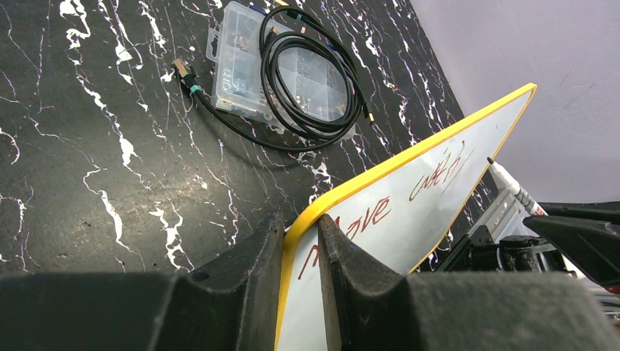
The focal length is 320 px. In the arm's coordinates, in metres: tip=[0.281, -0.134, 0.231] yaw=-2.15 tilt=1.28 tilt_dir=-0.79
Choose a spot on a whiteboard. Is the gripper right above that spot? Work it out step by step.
Whiteboard: pixel (395, 208)
Going straight down, the gripper lands at: (299, 216)
Offset right in the image ≈ 0.093 m
Offset up in the image ≈ 0.021 m
Image right, in the arm's axes = (cos(yaw), sin(yaw)) = (cos(-2.15), sin(-2.15)) = (-0.547, -0.837)
Image up, in the arm's axes = (-sin(yaw), cos(yaw)) = (0.837, -0.547)
Move = offset right × image right + offset up × image up = 0.093 × (-0.547, -0.837) + 0.021 × (0.837, -0.547) = (-0.033, -0.089) m
Target = tip + move = (0.281, -0.134) + (-0.033, -0.089) = (0.248, -0.223) m
Distance to move = √((-0.033)² + (-0.089)²) = 0.095 m
Lined up (within 0.02 m)? 0.095 ≥ 0.02, so no
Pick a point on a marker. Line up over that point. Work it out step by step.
Marker: pixel (534, 210)
Going straight down, the gripper lands at: (299, 216)
Offset right in the image ≈ 0.245 m
Offset up in the image ≈ 0.035 m
Image right, in the arm's axes = (cos(yaw), sin(yaw)) = (cos(-2.15), sin(-2.15)) = (-0.547, -0.837)
Image up, in the arm's axes = (-sin(yaw), cos(yaw)) = (0.837, -0.547)
Move = offset right × image right + offset up × image up = 0.245 × (-0.547, -0.837) + 0.035 × (0.837, -0.547) = (-0.105, -0.224) m
Target = tip + move = (0.281, -0.134) + (-0.105, -0.224) = (0.176, -0.358) m
Distance to move = √((-0.105)² + (-0.224)²) = 0.247 m
Lined up already (within 0.02 m)? 0.247 ≥ 0.02, so no
